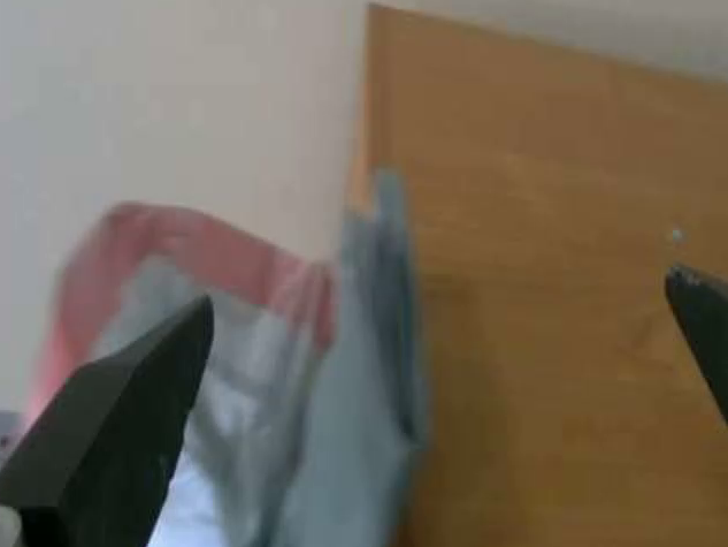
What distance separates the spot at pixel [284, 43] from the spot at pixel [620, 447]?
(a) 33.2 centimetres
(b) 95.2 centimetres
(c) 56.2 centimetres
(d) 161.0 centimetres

a

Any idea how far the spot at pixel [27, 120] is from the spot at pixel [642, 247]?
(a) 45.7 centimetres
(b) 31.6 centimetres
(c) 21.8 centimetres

a

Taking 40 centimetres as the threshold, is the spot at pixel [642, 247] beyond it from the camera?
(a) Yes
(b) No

b

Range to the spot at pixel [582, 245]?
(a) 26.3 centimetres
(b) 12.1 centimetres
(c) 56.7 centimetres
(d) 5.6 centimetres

a

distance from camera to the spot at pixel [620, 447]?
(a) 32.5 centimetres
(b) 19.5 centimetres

b

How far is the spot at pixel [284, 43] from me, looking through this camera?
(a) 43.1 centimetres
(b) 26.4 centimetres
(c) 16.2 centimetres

a

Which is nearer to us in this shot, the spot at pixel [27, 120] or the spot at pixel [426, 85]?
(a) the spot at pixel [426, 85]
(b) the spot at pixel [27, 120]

a

